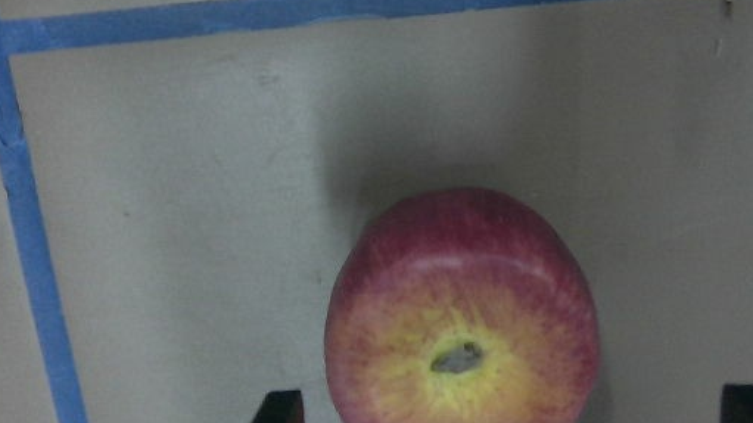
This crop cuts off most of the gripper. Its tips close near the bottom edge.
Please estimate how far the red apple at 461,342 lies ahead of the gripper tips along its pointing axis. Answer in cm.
0.6 centimeters
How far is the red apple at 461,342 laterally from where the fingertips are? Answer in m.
0.011 meters to the left
